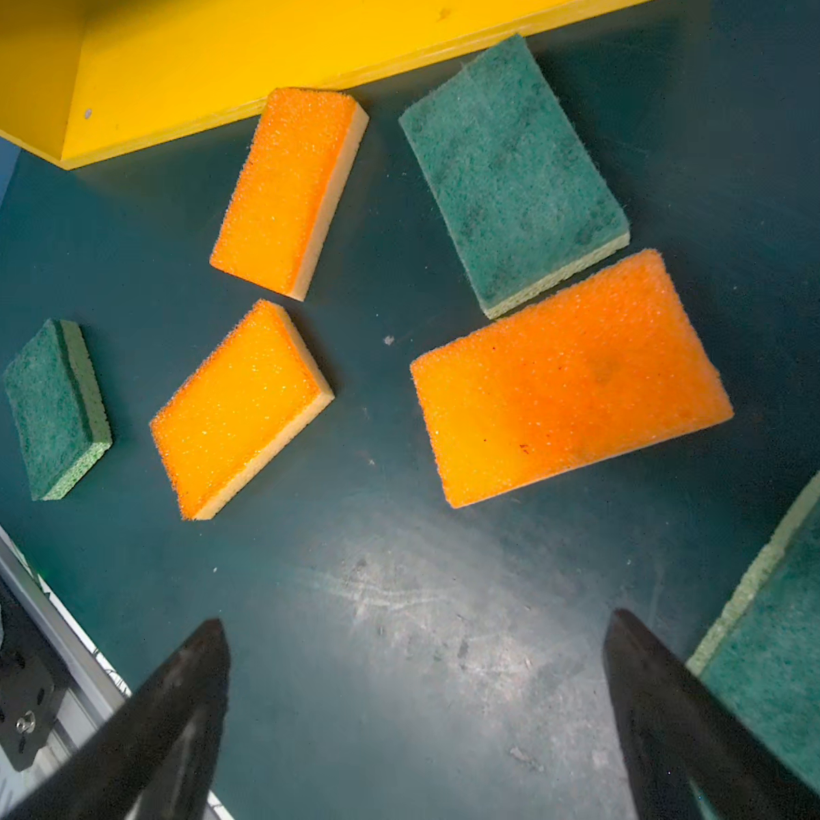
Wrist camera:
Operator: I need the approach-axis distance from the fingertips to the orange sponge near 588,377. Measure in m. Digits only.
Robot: 0.106
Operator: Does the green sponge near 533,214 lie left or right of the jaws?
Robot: right
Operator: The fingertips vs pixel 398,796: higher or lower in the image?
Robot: higher
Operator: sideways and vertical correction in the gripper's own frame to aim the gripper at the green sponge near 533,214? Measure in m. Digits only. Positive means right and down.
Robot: (+0.060, -0.054)
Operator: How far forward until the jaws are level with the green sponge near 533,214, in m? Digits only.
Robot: 0.155
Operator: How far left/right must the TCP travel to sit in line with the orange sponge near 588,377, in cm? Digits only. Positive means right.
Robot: +7.6
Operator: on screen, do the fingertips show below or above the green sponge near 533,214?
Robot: below
